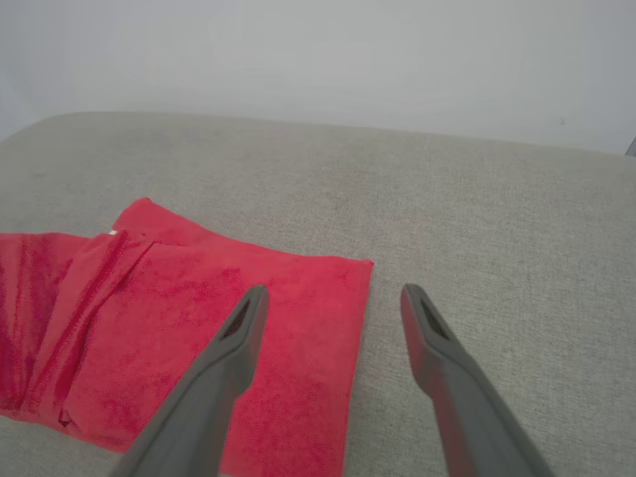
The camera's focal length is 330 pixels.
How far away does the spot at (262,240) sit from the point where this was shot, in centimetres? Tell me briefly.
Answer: The spot at (262,240) is at a depth of 28.2 centimetres.
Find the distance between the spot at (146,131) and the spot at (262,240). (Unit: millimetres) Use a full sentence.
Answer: A straight line from the spot at (146,131) to the spot at (262,240) would be 313 millimetres long.
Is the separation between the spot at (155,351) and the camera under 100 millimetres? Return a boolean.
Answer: False
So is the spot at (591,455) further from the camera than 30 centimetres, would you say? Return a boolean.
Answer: False
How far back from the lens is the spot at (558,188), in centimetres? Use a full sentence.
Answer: The spot at (558,188) has a depth from the camera of 29.6 centimetres.
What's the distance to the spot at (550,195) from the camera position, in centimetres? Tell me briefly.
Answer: The spot at (550,195) sits 28.8 centimetres from the camera.
